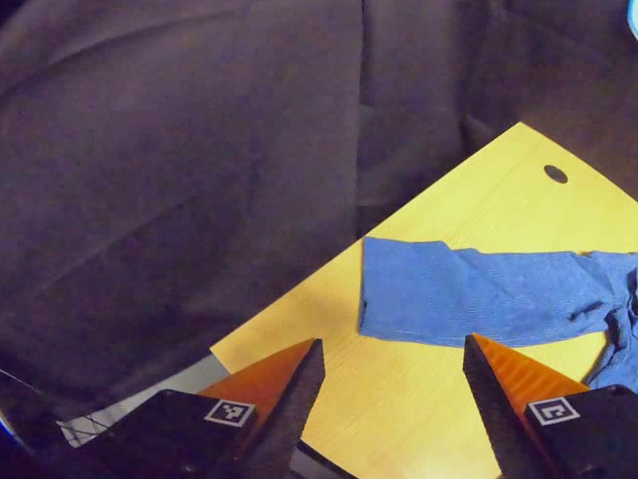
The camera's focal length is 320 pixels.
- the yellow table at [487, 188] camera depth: 45 cm
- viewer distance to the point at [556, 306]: 32 cm
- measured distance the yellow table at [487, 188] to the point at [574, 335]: 30 cm
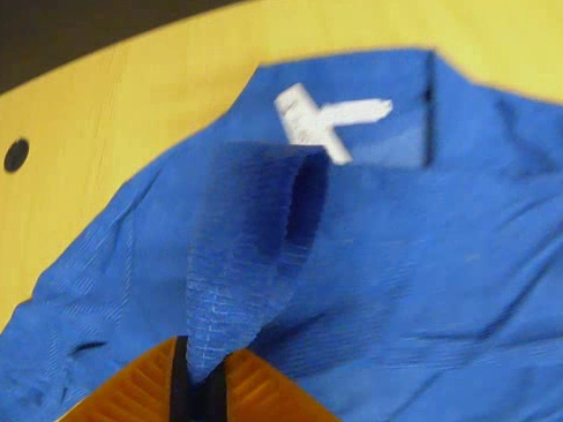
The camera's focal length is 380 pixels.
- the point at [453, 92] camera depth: 26 cm
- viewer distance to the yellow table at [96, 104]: 38 cm
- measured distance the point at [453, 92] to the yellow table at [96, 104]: 38 cm
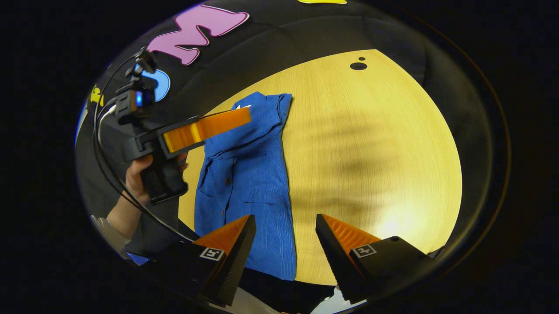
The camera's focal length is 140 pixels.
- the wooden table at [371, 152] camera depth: 22 cm
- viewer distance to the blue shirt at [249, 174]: 36 cm
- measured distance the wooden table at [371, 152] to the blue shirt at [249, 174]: 29 cm
